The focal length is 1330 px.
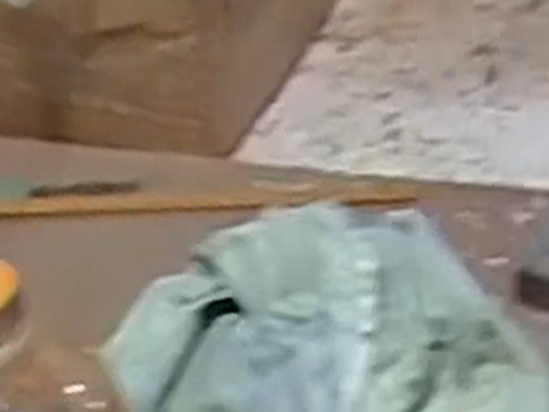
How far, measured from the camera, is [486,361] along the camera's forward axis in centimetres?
59.4

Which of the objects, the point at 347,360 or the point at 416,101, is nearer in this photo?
the point at 347,360

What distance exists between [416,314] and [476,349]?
33 millimetres

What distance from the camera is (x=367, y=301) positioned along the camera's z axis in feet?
1.911

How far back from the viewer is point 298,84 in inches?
32.42

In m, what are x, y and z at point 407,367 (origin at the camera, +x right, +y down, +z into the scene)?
(0.058, 0.071, 0.582)

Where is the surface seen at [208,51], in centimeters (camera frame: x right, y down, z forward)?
(-3.5, -8.3, 72.7)

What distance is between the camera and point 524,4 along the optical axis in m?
0.858

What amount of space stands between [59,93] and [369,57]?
0.199 metres

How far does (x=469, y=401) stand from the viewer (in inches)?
23.05

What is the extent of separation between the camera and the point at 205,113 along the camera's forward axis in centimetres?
76.8

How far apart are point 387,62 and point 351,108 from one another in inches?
2.07

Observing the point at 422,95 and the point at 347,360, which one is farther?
the point at 422,95

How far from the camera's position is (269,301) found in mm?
608

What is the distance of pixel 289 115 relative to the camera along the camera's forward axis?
0.796 metres

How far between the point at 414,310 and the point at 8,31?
311 mm

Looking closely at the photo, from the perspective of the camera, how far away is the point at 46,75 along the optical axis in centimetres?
77.9

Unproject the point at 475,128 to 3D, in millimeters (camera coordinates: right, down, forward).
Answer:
(116, -45, 775)

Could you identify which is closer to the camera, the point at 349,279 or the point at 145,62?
the point at 349,279

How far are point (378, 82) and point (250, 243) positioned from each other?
0.798ft

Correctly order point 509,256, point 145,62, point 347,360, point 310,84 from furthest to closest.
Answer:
1. point 310,84
2. point 145,62
3. point 509,256
4. point 347,360

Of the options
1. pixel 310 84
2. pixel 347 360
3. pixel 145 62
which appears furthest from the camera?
pixel 310 84

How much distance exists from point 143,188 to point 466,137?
0.614 feet
